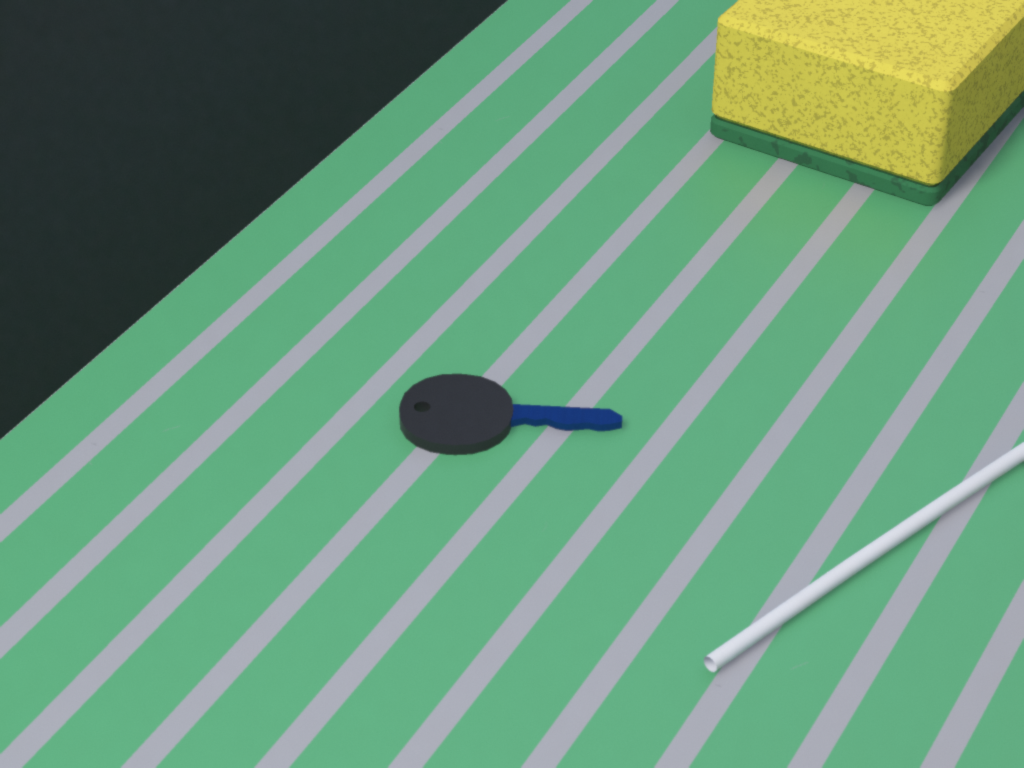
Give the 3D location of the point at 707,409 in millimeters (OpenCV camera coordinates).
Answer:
(47, 6, 548)

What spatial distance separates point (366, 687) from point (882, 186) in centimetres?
23.0

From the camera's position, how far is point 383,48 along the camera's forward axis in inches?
38.13

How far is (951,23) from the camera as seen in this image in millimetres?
620

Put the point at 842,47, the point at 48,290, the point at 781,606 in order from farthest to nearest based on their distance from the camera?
1. the point at 48,290
2. the point at 842,47
3. the point at 781,606

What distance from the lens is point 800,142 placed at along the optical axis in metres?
0.630

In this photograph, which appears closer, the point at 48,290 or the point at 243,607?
the point at 243,607

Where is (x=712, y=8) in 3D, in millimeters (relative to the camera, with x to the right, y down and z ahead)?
(62, -116, 706)

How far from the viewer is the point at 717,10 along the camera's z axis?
705mm

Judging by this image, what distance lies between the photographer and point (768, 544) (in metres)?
0.510

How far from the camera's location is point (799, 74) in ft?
2.026

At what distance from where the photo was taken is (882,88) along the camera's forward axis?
0.605 meters

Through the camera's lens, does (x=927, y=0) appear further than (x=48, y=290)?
No

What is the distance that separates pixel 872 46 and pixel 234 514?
0.220m

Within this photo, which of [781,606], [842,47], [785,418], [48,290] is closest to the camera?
[781,606]

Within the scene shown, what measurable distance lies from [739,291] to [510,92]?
0.115 meters

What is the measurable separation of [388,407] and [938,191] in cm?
17.0

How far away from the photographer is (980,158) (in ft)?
2.094

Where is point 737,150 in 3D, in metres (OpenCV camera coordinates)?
(0.064, -0.066, 0.641)

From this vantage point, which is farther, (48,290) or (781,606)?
(48,290)

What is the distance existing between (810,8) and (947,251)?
3.14 inches

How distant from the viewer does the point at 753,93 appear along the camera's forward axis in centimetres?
62.9

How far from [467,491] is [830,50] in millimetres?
172
